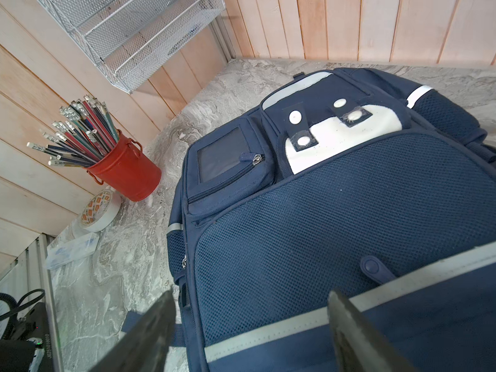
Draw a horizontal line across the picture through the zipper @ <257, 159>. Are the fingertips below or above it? The fingertips appear below the zipper @ <257, 159> in the picture.
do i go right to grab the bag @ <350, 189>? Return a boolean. True
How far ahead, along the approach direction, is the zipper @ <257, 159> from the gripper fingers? 17.2 cm ahead.
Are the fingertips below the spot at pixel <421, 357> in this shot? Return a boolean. False.
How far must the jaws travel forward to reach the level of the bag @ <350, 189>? I'd say 9.1 cm.
